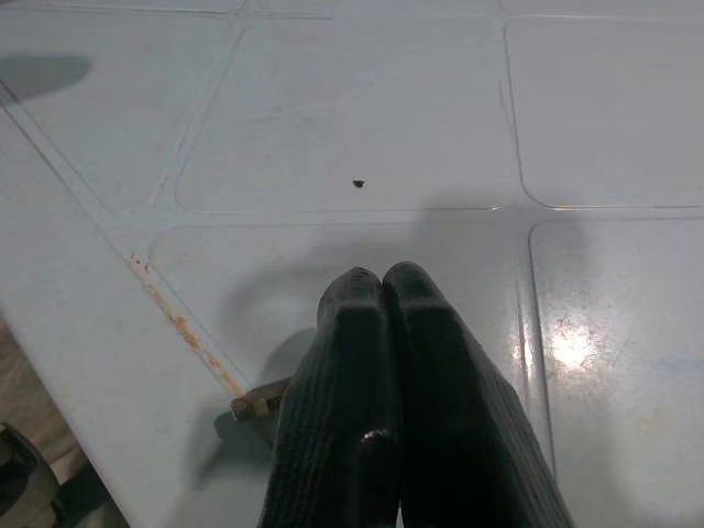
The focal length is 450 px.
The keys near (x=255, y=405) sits 11 centimeters from the camera.
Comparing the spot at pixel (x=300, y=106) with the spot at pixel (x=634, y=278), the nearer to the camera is the spot at pixel (x=634, y=278).
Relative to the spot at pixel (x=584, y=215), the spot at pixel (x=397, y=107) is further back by 3 centimeters.
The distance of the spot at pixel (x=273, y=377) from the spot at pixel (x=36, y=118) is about 13 centimeters.
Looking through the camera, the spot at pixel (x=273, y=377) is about 12 centimeters away.
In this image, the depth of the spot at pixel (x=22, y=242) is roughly 13 centimeters.
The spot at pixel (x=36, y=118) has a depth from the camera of 16 centimeters.
